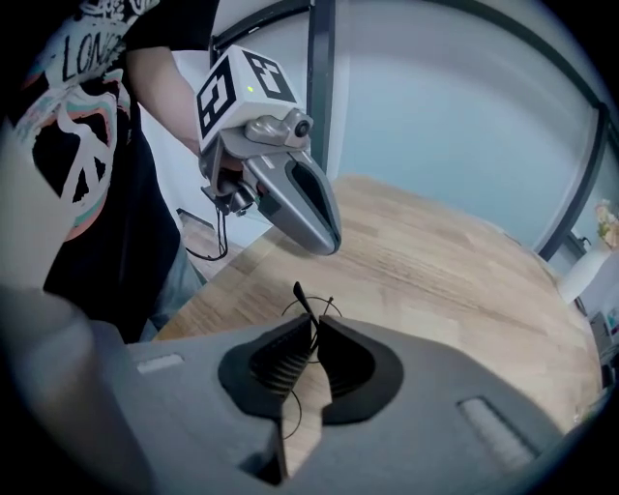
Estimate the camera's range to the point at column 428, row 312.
5.2 in

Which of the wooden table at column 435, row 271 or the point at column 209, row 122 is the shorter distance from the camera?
the point at column 209, row 122

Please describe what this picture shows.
A wide-angle view from a gripper shows its dark jaws around a thin black cable-like item above a light wooden table, while a person in a black printed T-shirt holds another grey device bearing black-and-white markers.

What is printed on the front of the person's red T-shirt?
The T-shirt is black, with a peace sign and lettering.

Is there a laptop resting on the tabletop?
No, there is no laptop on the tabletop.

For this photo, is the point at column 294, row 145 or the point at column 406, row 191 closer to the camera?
the point at column 294, row 145

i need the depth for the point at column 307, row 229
4.7 in

